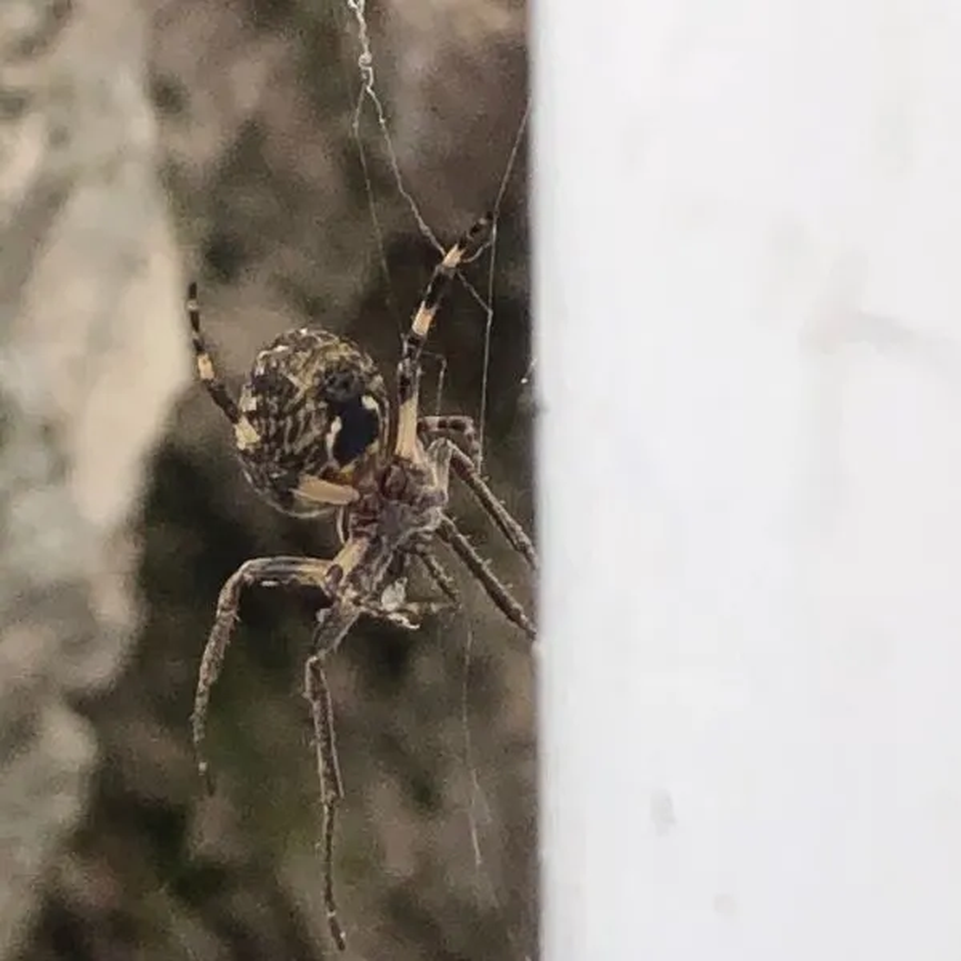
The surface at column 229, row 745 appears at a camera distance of 13 cm.
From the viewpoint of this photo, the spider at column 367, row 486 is 13 cm away.
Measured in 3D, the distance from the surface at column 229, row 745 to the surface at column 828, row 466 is 4 cm.
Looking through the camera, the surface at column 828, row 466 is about 12 cm away.
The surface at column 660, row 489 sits 13 cm from the camera.
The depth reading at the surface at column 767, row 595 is 13 cm.
